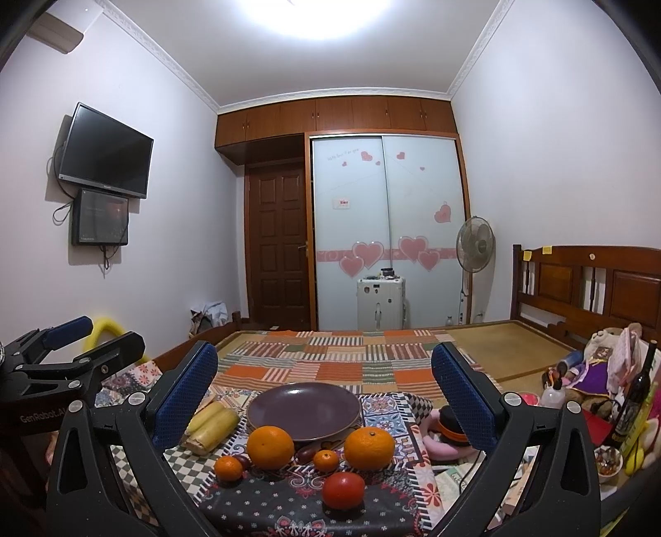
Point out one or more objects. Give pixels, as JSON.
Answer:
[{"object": "dark bottle", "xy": [634, 397]}]

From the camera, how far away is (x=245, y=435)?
13.43 inches

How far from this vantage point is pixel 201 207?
220.0cm

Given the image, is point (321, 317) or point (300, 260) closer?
point (321, 317)

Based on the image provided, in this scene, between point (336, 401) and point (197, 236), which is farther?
point (197, 236)

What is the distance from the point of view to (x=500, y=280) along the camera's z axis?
1641 millimetres

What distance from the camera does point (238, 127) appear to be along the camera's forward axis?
2.307 m

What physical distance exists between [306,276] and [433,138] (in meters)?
2.076

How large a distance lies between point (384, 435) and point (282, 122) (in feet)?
8.812

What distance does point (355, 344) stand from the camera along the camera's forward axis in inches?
50.90

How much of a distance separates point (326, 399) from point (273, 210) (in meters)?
2.794

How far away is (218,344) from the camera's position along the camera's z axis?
1.296 metres

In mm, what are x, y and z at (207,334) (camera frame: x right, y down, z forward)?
(-597, 314, 1207)

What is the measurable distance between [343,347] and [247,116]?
8.142 ft

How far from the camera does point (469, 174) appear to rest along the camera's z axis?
2.025 meters

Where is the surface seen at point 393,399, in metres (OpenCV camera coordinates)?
(0.138, 0.242, 0.440)

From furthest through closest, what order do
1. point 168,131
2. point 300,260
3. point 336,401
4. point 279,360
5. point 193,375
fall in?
point 300,260
point 168,131
point 279,360
point 336,401
point 193,375

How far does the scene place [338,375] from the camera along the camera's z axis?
94.8 cm
